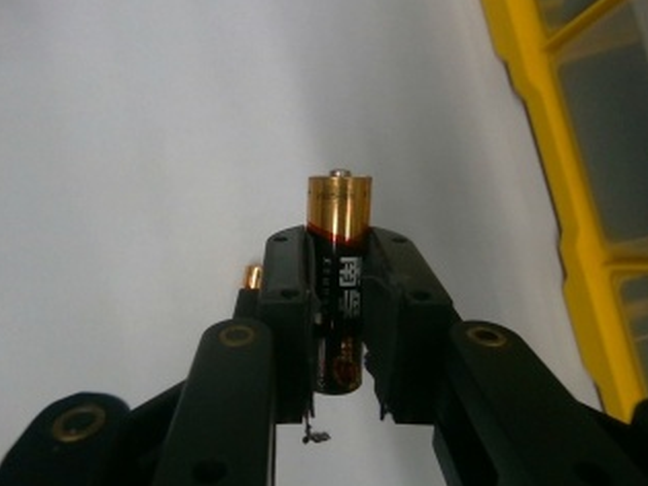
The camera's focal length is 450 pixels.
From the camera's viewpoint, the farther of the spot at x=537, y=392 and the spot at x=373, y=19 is the spot at x=373, y=19.
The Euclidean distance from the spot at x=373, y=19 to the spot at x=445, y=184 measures 0.106 metres.
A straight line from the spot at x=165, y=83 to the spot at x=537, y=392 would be 0.245 metres long.
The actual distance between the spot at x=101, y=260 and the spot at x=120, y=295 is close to 0.022 metres.
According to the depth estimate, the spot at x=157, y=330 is 0.240 metres from the camera.
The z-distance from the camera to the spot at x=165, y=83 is 0.246 metres.
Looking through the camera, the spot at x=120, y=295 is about 0.238 metres away.
